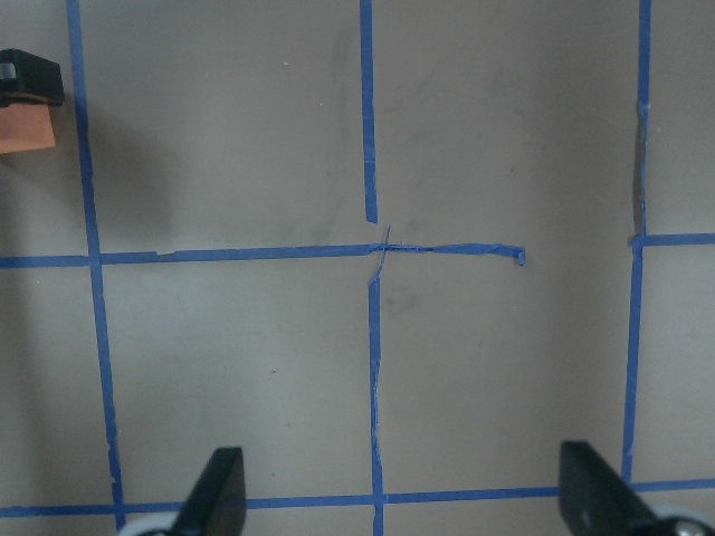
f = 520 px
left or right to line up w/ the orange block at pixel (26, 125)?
left
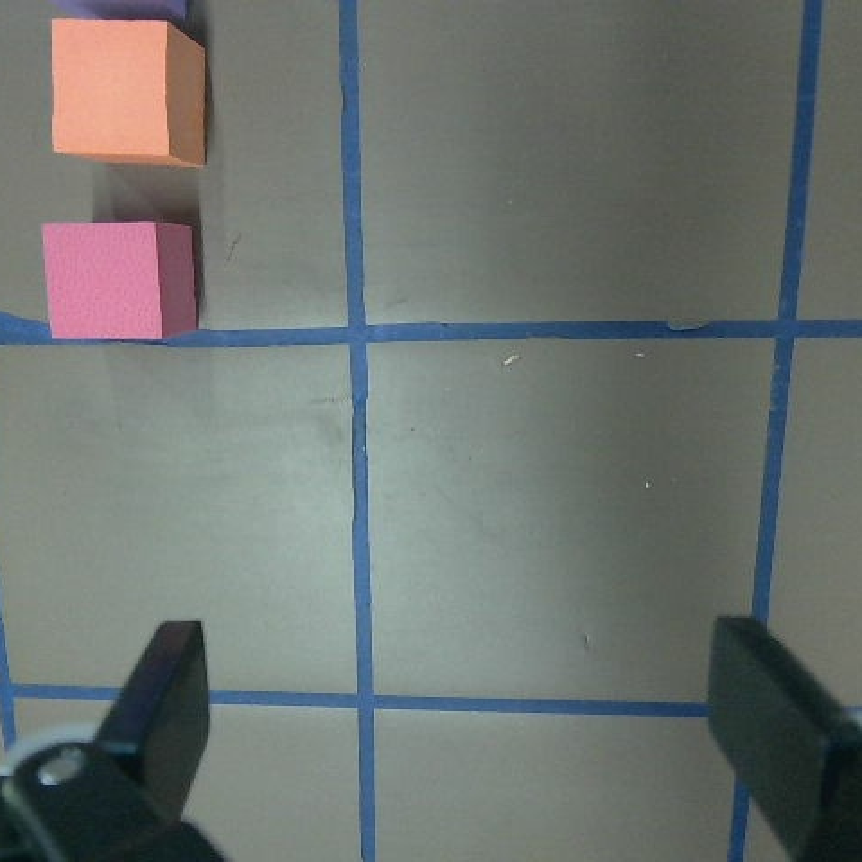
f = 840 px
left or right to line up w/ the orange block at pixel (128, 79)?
left
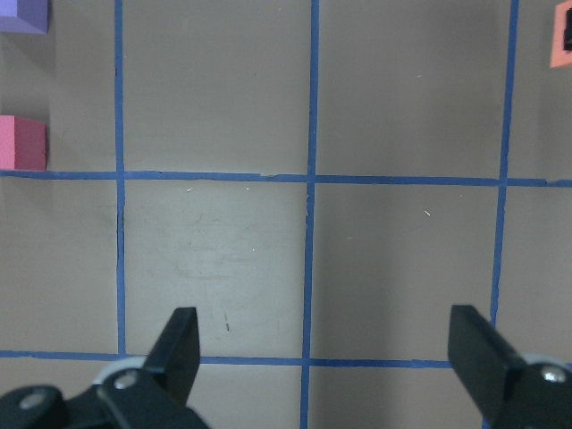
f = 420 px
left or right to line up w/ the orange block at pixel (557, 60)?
right
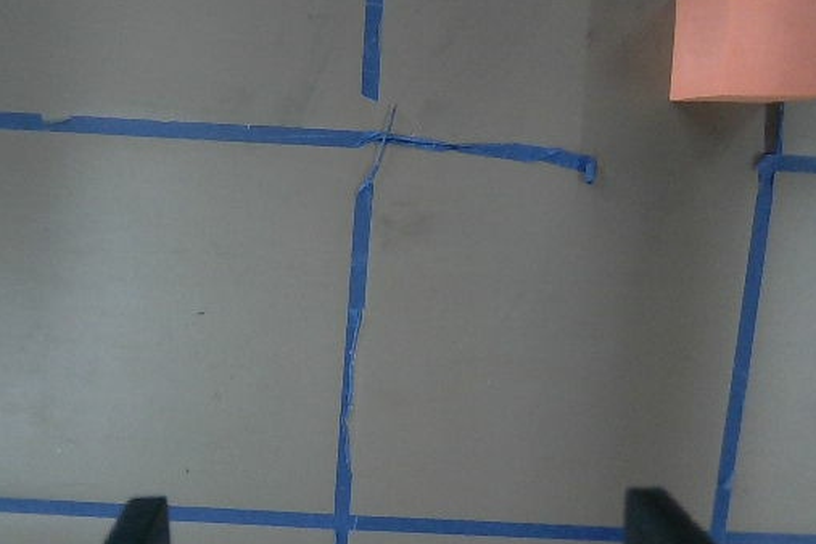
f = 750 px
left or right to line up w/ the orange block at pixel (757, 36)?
right
